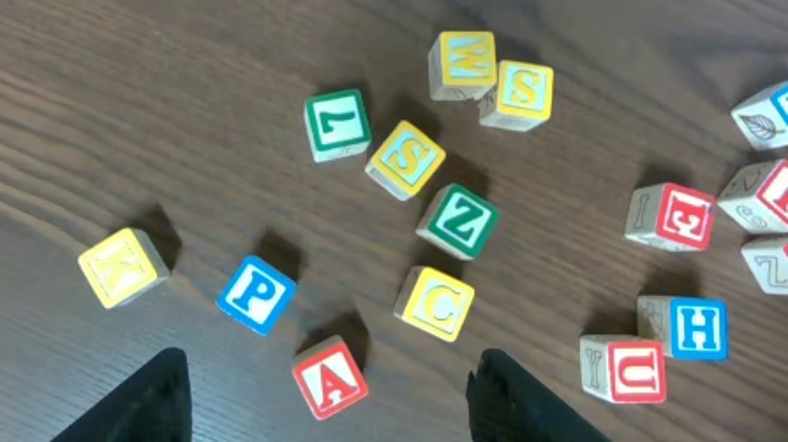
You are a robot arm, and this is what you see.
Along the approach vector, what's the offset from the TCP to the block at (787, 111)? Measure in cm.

about 23.2cm

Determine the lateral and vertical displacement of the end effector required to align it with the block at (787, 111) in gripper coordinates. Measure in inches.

right by 10.2in / down by 1.3in

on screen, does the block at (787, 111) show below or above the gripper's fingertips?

above

